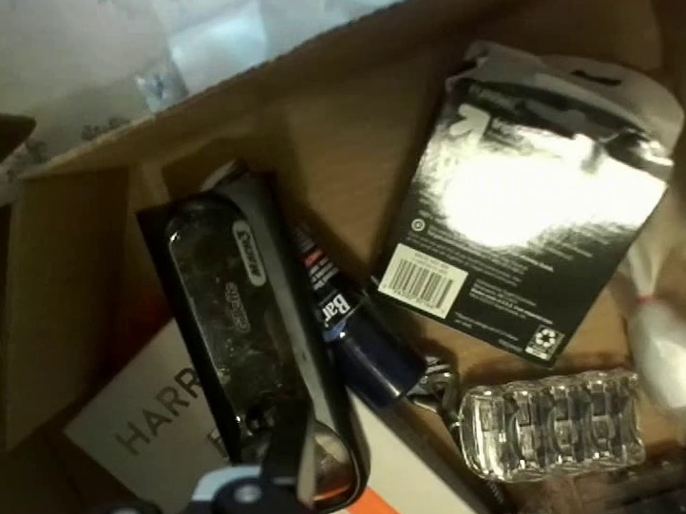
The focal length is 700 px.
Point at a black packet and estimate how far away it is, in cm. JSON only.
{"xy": [513, 216], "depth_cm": 28.5}
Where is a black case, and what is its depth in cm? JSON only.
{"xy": [247, 339], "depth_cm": 28.7}
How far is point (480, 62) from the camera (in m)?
0.26
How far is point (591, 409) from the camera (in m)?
0.32
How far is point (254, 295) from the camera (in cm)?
28.3
